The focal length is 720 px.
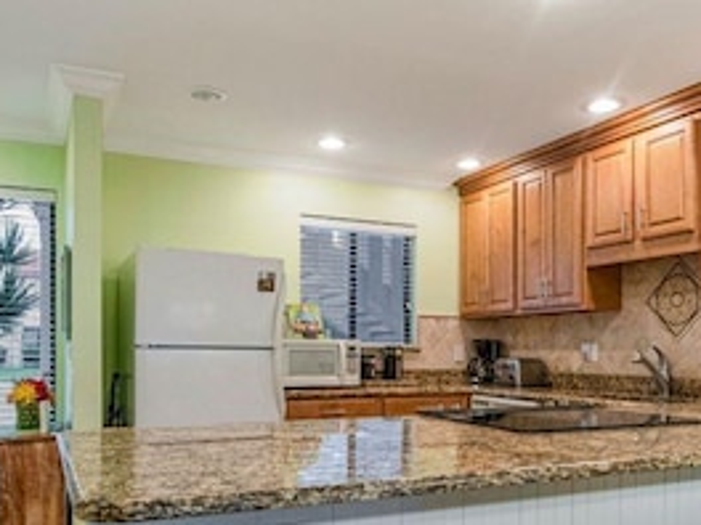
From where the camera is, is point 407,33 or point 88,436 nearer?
point 88,436

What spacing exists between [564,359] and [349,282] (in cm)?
149

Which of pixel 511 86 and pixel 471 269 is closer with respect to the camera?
pixel 511 86

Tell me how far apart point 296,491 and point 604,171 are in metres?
3.10

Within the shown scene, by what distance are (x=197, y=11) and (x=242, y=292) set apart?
4.75ft

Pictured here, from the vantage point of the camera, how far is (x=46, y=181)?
4.15 meters

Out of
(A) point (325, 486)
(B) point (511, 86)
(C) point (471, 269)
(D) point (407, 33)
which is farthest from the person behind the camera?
(C) point (471, 269)

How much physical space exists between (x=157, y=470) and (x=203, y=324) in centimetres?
210

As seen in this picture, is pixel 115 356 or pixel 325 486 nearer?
pixel 325 486

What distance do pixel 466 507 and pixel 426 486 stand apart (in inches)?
14.4

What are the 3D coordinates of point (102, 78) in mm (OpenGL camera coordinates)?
(-1088, 787, -3316)

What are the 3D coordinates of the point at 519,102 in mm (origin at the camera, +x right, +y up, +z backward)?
(818, 751, -3590)

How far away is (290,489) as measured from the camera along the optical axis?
4.38 feet

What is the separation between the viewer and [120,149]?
14.2 feet

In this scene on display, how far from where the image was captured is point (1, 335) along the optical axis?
13.2 ft

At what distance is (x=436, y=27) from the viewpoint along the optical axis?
281 centimetres

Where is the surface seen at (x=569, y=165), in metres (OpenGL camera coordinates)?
(1.25, 0.52, -4.16)

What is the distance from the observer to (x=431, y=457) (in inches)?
67.1

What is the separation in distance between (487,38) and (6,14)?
1.77 metres

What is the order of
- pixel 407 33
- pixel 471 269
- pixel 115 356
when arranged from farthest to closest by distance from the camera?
pixel 471 269 → pixel 115 356 → pixel 407 33

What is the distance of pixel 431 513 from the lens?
1.69m

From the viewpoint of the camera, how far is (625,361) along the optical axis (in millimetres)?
4121

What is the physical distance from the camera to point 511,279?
4.54m
